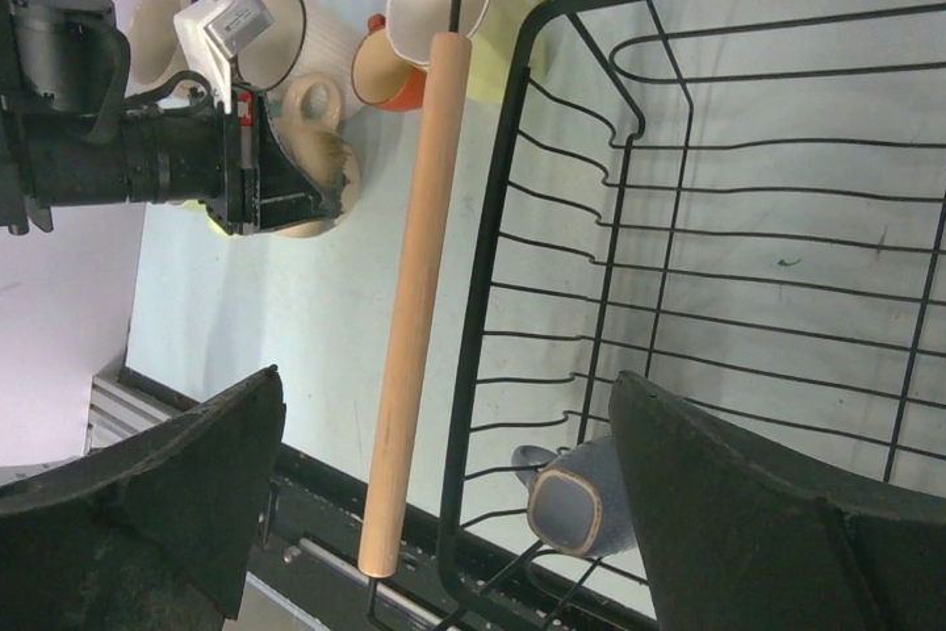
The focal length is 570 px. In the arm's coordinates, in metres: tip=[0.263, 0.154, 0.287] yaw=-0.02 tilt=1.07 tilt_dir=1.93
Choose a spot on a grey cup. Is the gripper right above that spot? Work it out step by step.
Grey cup: pixel (573, 506)
Spot straight below the gripper: (677, 360)
Gap right in the image ≈ -0.030 m
Gap up in the image ≈ -0.074 m
Image right, in the arm's axes = (cos(yaw), sin(yaw)) = (cos(-0.02), sin(-0.02)) = (1.000, -0.020)
Image up, in the arm's axes = (-sin(yaw), cos(yaw)) = (0.020, 1.000)
Move = gap right * image right + gap up * image up = -0.030 * (1.000, -0.020) + (-0.074) * (0.020, 1.000) = (-0.031, -0.073) m
Goal = tip + move = (0.263, 0.154) + (-0.031, -0.073) = (0.232, 0.081) m
Length of the move = sqrt((-0.031)^2 + (-0.073)^2) = 0.079 m
Lined up (within 0.02 m)? 0.079 >= 0.02, so no
